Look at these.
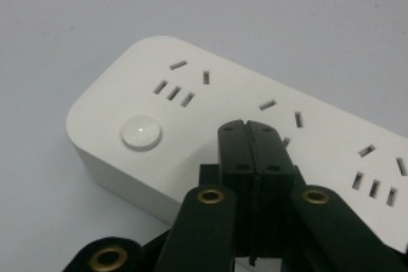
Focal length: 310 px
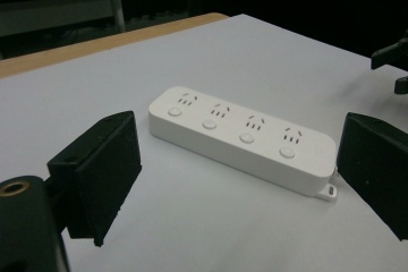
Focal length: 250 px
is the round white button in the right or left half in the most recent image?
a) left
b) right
b) right
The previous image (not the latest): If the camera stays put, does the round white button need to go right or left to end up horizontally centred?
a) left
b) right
b) right
